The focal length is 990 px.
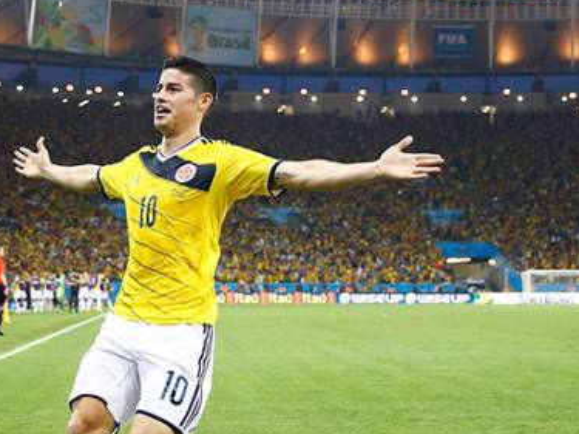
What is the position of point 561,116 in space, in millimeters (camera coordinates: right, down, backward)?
(17577, -6523, -65805)

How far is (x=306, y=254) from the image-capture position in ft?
176

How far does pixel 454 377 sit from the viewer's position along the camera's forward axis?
12972 mm

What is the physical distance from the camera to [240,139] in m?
61.5

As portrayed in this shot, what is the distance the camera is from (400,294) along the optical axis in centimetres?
4971

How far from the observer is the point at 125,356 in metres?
4.40

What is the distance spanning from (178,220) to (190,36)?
5249 cm

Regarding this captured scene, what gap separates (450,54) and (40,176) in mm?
58851

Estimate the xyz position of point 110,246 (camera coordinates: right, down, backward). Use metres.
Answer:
(-9.23, 1.51, -50.21)

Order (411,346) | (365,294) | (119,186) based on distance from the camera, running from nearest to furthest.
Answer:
(119,186)
(411,346)
(365,294)

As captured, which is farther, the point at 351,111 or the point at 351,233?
the point at 351,111

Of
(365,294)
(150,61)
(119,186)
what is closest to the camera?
(119,186)

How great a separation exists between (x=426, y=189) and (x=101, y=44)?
71.9 ft

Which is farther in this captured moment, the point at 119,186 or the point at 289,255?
the point at 289,255

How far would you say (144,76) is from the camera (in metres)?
65.8

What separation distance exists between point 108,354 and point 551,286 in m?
48.3

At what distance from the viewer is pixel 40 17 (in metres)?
49.5

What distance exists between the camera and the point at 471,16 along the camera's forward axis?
62213 mm

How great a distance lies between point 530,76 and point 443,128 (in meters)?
7.67

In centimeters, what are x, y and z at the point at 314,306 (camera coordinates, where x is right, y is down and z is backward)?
(102, 380, -4199)

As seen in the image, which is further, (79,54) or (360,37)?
(360,37)

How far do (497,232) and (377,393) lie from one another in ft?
152

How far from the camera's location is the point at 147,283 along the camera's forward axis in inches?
179
